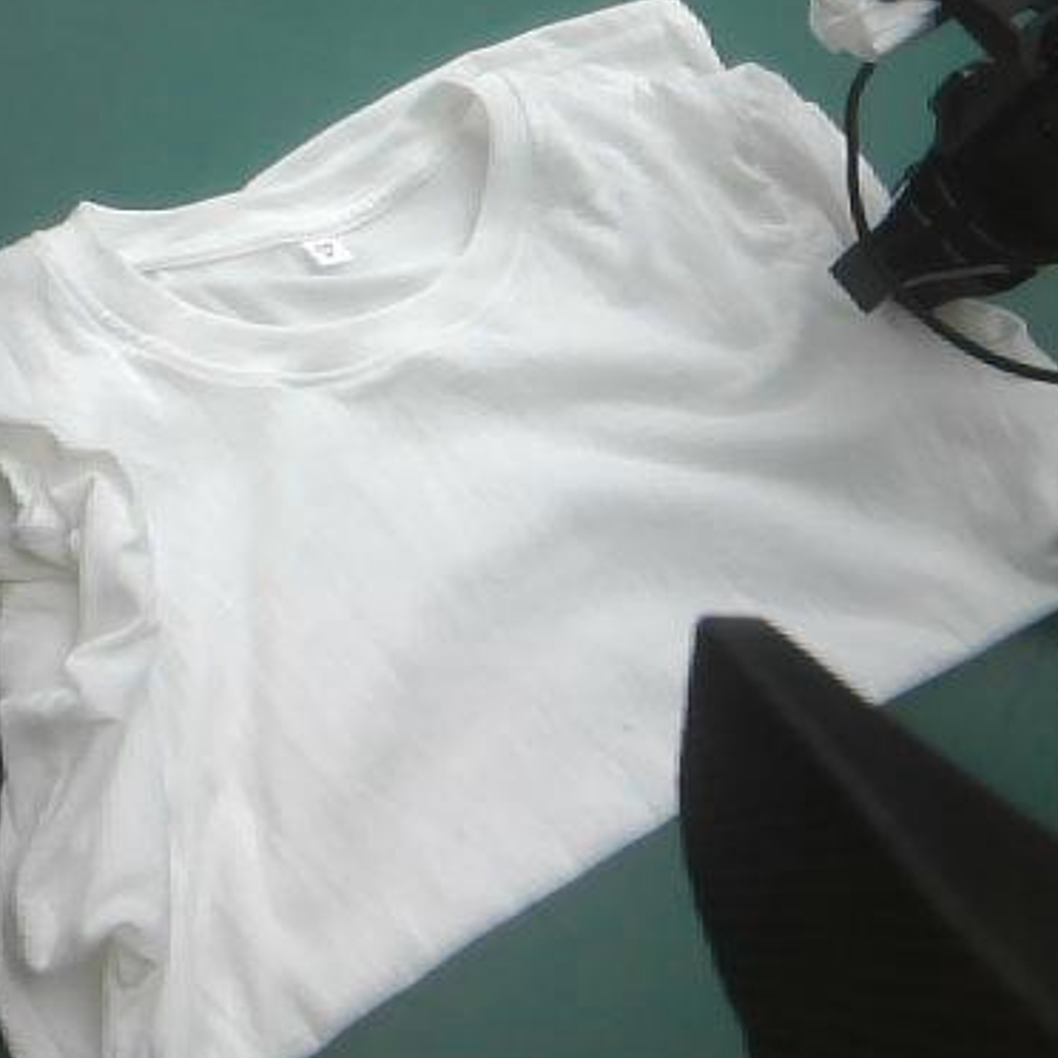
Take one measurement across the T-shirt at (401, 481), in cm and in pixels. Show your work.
Real size: about 26.8 cm
Edge pixels: (234, 191), (614, 849)
Size in pixels = sqrt((614 - 234)^2 + (849 - 191)^2) = 760 px
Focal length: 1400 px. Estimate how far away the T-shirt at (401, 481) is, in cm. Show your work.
Depth = focal length * real size / size in pixels = 1400 * 26.8 / 760 = 49.4 cm
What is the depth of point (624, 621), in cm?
47.9
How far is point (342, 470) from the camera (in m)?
0.49
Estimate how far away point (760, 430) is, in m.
0.52
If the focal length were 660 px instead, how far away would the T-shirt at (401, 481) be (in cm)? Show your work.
Depth = focal length * real size / size in pixels = 660 * 26.8 / 760 = 23.3 cm
